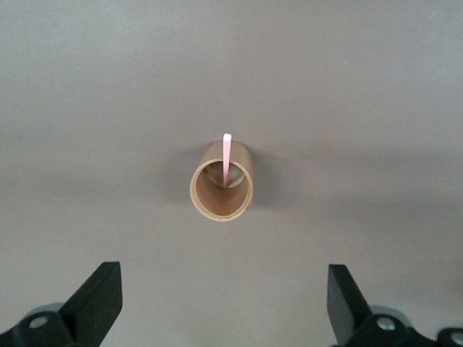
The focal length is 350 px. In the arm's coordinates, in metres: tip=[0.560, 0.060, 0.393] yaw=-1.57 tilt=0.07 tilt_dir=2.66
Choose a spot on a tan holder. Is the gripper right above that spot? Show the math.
Tan holder: at (221, 203)
Spot straight below the gripper: (250, 136)
Offset right in the picture ≈ -0.038 m
Offset up in the picture ≈ -0.082 m
Picture right, in the arm's axes = (cos(yaw), sin(yaw)) = (cos(-1.57), sin(-1.57)) = (0.001, -1.000)
Picture up, in the arm's axes = (-sin(yaw), cos(yaw)) = (1.000, 0.001)
Move = offset right × picture right + offset up × picture up = -0.038 × (0.001, -1.000) + (-0.082) × (1.000, 0.001) = (-0.082, 0.038) m
Target = tip + move = (0.560, 0.060) + (-0.082, 0.038) = (0.478, 0.098) m
Length of the move = √((-0.082)² + 0.038²) = 0.090 m
Lined up (within 0.02 m)? 0.090 ≥ 0.02, so no
